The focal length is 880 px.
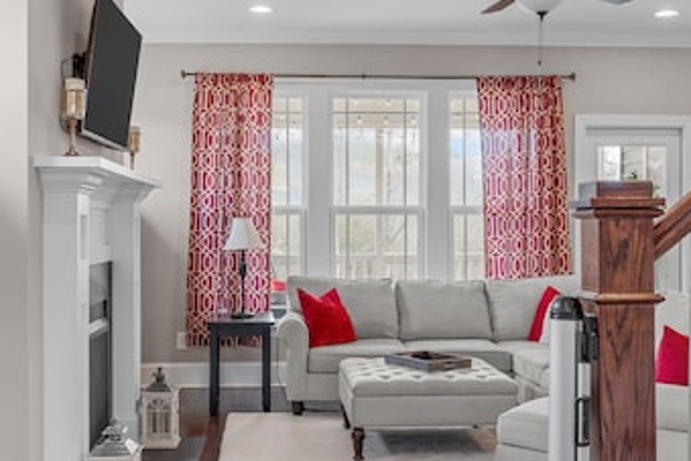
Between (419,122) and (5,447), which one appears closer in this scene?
(5,447)

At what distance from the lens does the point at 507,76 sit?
278 inches

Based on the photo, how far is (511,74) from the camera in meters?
7.09

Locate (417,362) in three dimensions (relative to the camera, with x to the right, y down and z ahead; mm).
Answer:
(391, 719, 4830)

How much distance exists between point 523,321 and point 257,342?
202 centimetres

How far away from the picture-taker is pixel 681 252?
7305mm

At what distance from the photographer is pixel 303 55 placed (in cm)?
694

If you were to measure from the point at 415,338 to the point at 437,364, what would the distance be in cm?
144

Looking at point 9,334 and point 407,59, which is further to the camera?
point 407,59

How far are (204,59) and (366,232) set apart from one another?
1.87 metres

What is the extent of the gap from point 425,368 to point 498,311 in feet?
5.51

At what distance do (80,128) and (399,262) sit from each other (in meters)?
3.64

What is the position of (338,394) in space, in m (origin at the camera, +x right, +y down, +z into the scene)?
(-0.05, 1.04, 5.60)

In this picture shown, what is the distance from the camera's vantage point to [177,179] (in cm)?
679

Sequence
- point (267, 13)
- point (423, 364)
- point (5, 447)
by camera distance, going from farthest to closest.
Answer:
point (267, 13)
point (423, 364)
point (5, 447)

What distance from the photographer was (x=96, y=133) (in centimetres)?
410

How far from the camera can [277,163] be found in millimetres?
6991

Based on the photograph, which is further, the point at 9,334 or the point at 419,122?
the point at 419,122

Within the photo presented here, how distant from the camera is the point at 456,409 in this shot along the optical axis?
4543 millimetres

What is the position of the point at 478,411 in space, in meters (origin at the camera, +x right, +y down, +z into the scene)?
(0.68, 0.92, 4.55)

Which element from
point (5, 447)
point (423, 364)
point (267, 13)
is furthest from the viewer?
point (267, 13)

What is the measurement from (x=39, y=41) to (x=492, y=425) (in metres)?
2.92

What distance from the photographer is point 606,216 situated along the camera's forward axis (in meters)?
1.73
